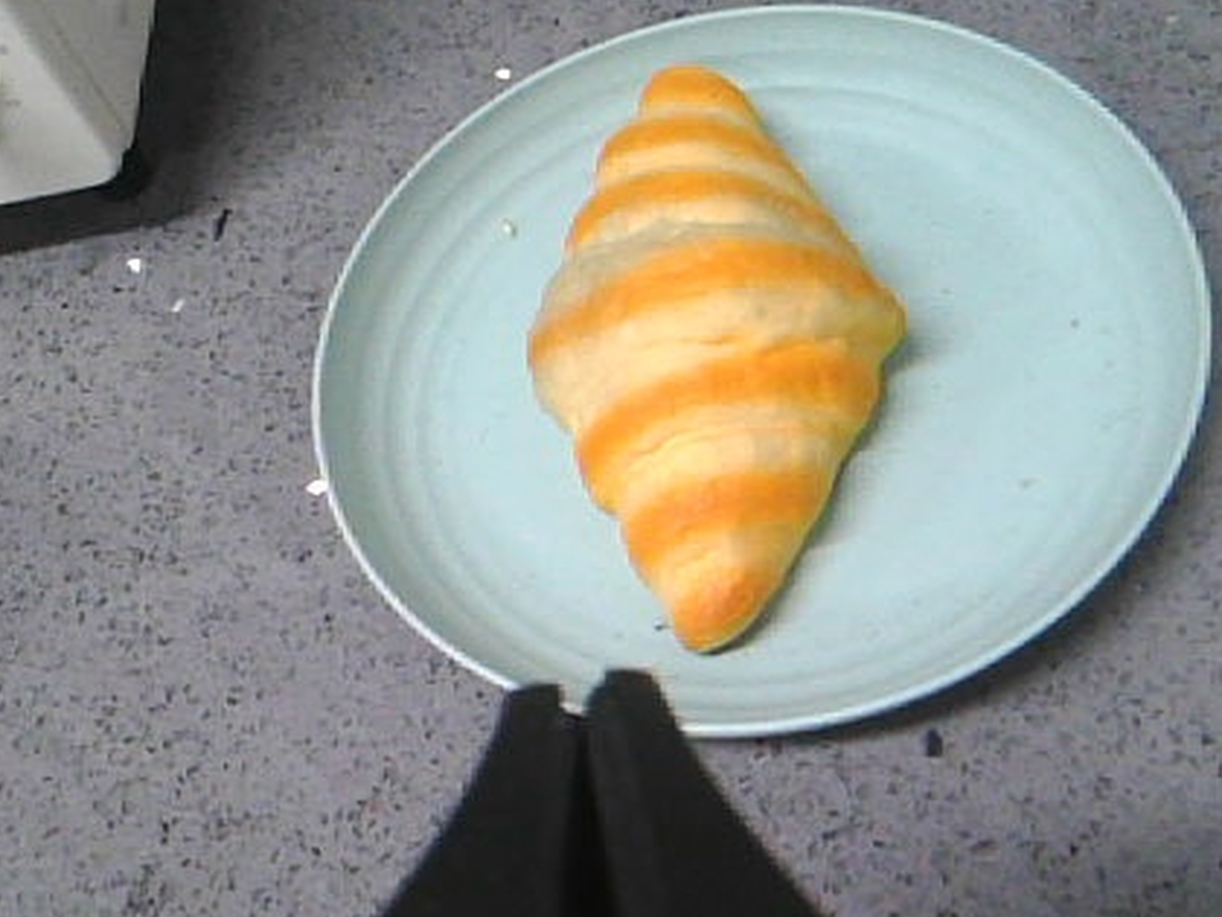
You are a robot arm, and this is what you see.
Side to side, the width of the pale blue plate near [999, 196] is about twenty centimetres.
